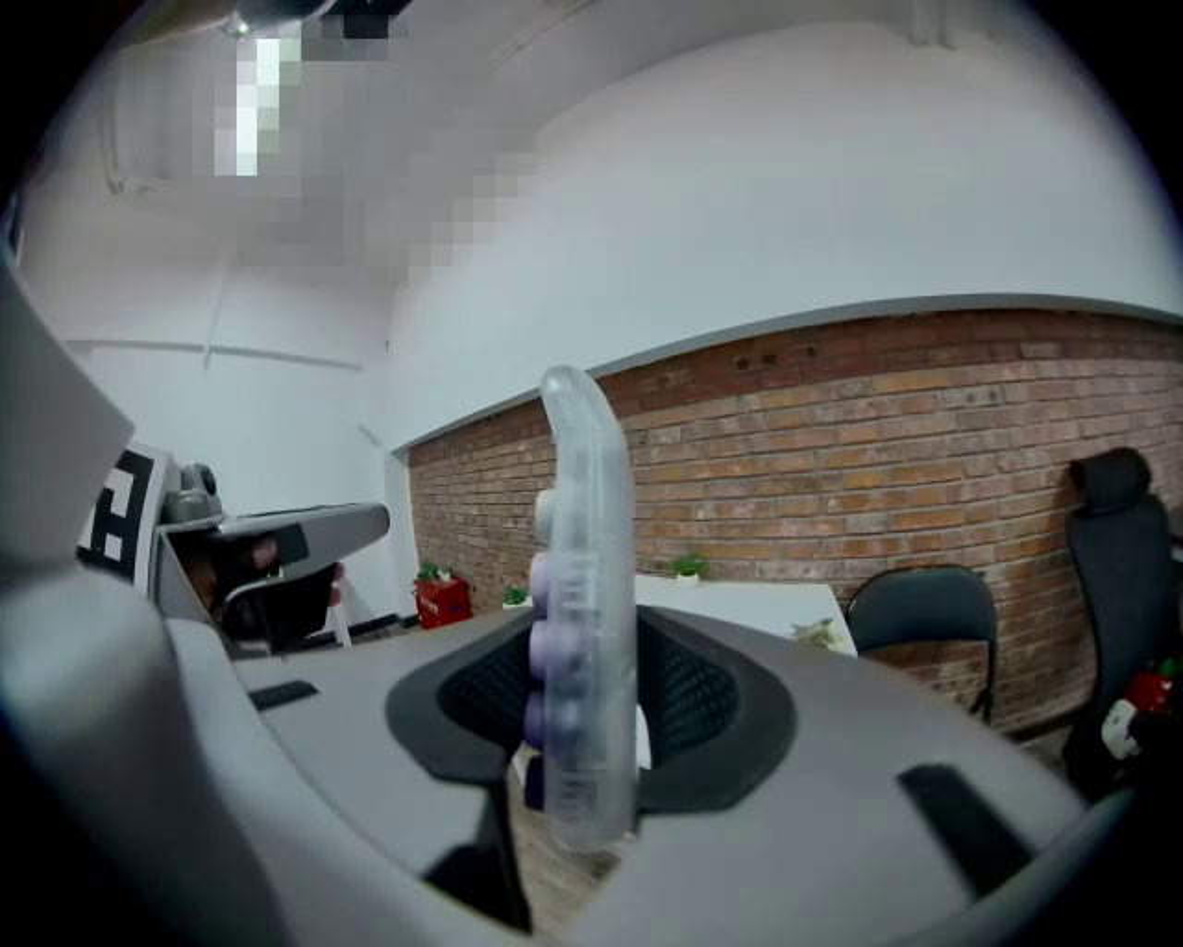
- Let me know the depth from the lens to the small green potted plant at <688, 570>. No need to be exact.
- 0.73 meters
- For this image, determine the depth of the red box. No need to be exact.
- 1.37 meters
